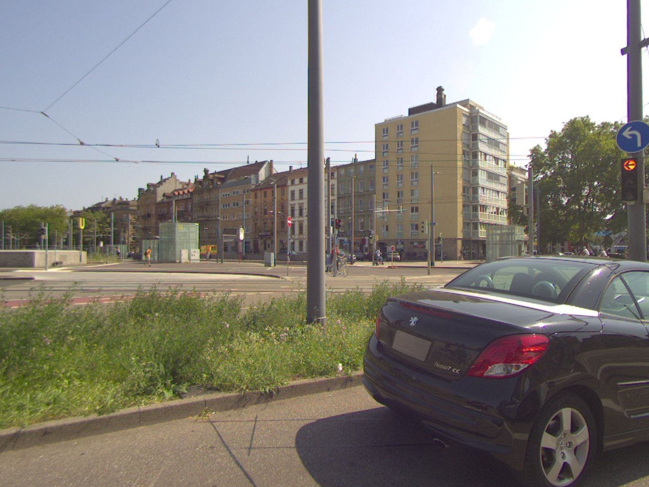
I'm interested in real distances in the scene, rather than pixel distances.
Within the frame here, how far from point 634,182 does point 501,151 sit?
2022 cm

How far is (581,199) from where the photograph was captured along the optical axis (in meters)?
59.7

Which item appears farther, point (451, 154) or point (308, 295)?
point (451, 154)

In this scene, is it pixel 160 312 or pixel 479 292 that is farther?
pixel 160 312

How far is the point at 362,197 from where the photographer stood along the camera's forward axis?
77708 mm

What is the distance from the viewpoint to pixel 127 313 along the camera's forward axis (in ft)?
21.2

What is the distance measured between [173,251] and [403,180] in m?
39.7

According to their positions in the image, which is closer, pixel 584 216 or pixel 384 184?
pixel 584 216

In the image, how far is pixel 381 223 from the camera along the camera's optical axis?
7512 centimetres

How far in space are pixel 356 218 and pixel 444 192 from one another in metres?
18.2

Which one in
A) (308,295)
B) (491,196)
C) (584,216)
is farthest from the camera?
(491,196)

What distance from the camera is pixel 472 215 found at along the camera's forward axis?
6775 cm

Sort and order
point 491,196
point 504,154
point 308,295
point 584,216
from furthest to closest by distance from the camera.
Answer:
point 504,154 > point 491,196 > point 584,216 > point 308,295

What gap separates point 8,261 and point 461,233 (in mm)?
55796

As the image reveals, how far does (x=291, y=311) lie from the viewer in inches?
301

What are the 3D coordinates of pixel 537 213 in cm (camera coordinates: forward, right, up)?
(6029, 3011, 410)

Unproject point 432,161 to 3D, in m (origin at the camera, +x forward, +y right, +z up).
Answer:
(67.67, 17.00, 12.42)

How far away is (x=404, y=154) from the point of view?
71390 millimetres

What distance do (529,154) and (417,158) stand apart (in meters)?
17.3

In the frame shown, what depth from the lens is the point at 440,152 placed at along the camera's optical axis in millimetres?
66725

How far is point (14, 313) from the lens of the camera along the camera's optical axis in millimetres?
4579

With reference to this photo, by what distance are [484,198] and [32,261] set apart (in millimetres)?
60789

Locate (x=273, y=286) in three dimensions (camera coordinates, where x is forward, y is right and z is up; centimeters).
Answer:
(1610, -185, -152)
